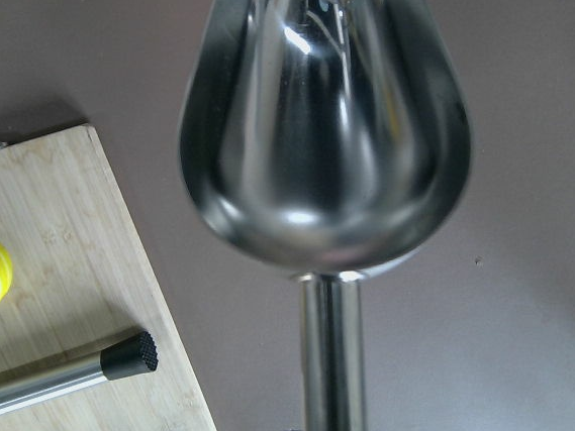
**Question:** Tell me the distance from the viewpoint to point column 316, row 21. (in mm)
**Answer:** Approximately 114 mm.

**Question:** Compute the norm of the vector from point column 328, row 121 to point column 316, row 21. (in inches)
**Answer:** approx 1.0 in

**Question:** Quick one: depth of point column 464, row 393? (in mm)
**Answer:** Somewhere near 453 mm.

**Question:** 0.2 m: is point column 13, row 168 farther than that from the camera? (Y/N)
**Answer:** Y

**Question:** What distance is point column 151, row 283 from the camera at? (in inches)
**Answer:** Around 14.7 in.

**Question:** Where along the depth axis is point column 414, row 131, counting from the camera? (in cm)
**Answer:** That's 12.4 cm.

